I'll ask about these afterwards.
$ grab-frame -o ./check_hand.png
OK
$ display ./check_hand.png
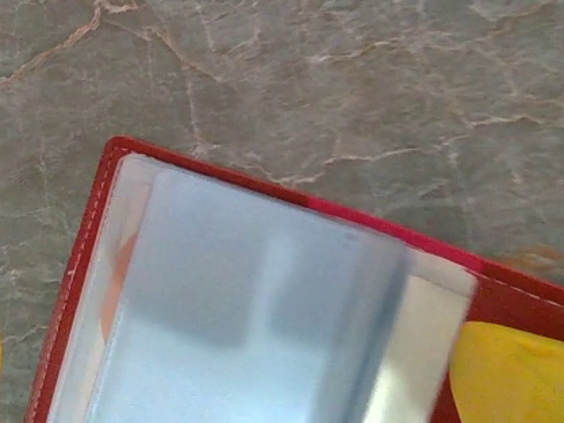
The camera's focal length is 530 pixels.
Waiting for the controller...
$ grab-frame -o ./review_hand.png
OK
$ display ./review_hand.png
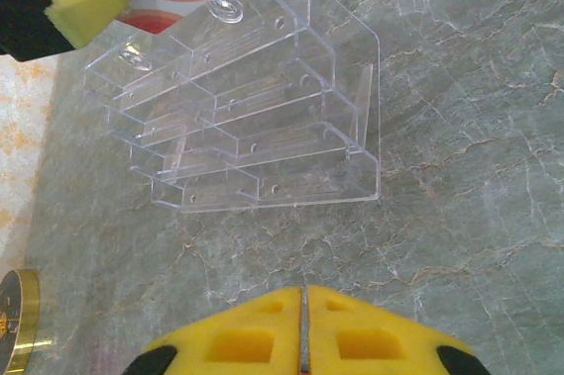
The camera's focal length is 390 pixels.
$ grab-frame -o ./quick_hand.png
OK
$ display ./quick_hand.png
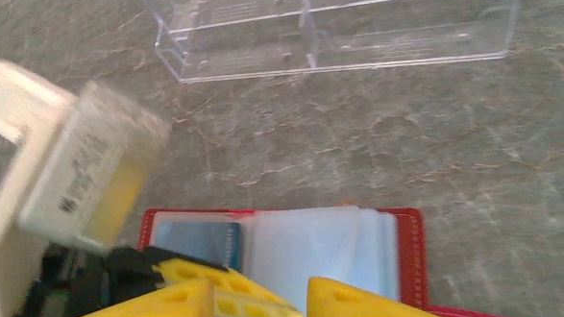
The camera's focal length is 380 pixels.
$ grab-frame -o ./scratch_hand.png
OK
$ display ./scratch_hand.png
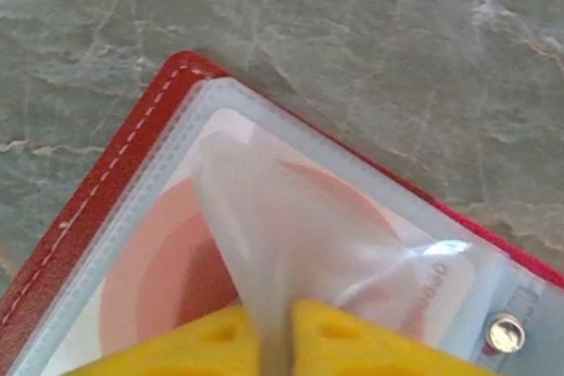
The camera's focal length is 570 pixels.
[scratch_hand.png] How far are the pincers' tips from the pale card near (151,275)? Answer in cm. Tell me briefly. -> About 2.8cm straight-line.
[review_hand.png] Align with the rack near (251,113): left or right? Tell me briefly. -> Left, that's it.
